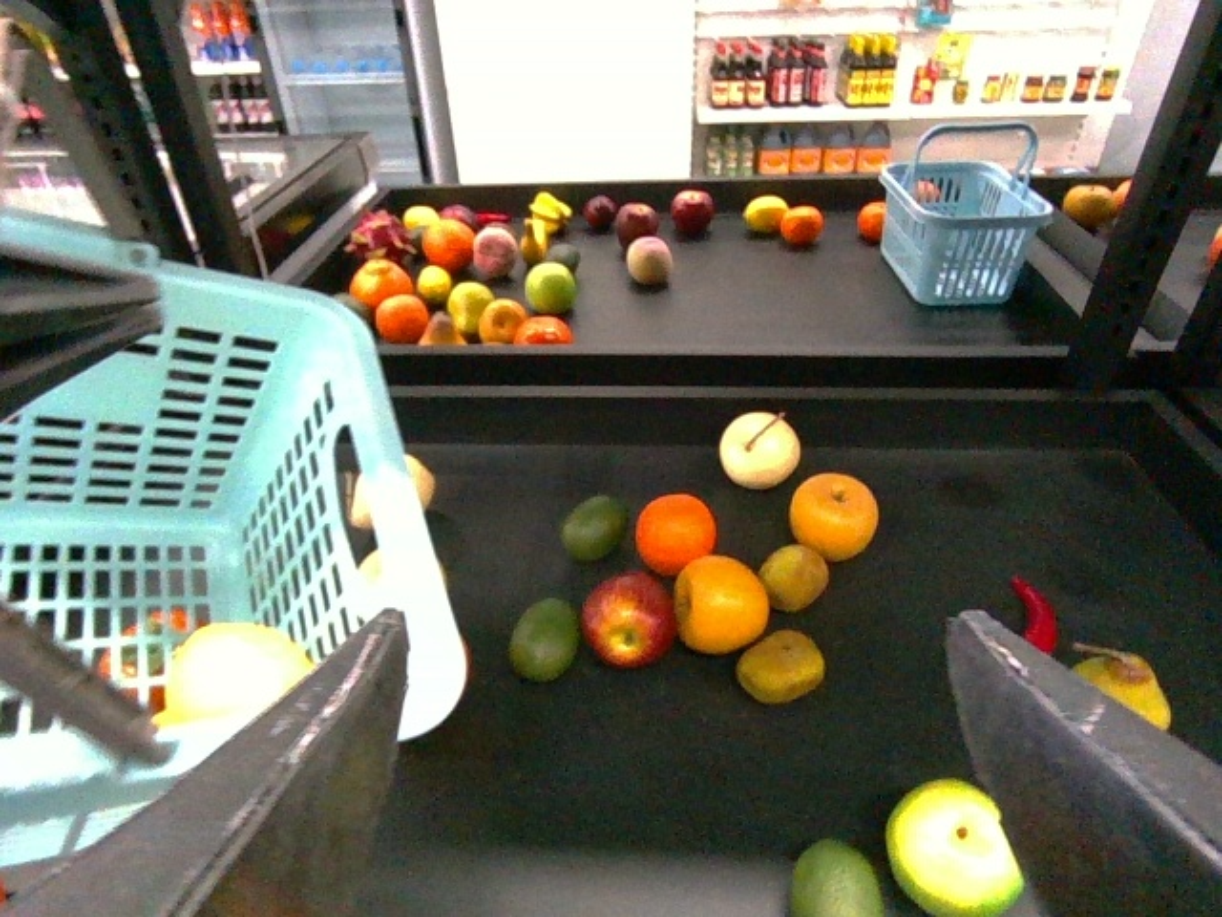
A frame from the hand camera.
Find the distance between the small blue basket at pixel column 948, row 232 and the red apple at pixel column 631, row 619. 86.6 centimetres.
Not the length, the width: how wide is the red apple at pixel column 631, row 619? 8.2 centimetres.
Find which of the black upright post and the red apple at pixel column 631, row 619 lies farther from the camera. The black upright post.
